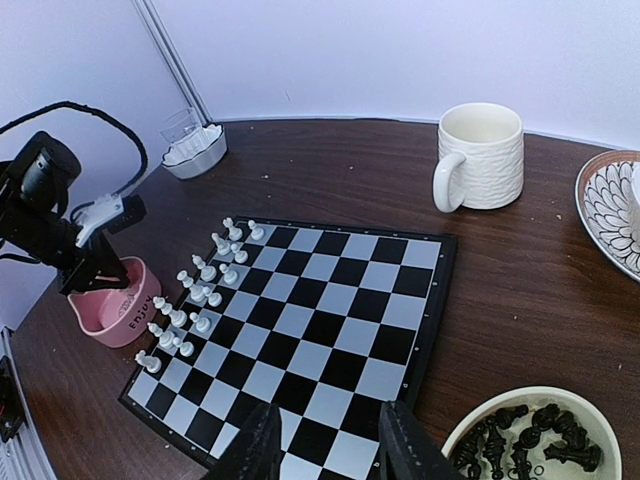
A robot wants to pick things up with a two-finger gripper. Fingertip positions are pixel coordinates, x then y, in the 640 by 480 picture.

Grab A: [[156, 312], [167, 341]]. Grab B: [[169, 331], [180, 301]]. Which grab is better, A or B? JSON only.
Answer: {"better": "B", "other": "slips"}

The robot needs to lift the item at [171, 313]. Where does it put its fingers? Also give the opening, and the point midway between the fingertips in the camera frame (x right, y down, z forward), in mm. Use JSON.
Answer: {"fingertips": [[168, 326], [180, 305]], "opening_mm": 28, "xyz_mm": [-162, 84, 335]}

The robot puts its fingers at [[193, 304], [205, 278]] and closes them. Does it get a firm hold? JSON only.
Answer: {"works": true}

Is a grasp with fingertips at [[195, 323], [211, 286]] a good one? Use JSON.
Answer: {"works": false, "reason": "slips"}

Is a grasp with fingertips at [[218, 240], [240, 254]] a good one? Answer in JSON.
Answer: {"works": true}

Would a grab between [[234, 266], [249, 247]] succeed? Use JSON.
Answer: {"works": true}

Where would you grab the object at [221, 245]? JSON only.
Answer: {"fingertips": [[206, 249], [253, 244]]}

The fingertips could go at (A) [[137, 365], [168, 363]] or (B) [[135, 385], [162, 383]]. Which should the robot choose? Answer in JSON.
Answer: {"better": "A", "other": "misses"}

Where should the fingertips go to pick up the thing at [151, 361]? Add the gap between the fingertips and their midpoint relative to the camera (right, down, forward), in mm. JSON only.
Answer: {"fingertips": [[148, 346], [157, 384]], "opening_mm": 53, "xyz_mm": [-179, 132, 303]}

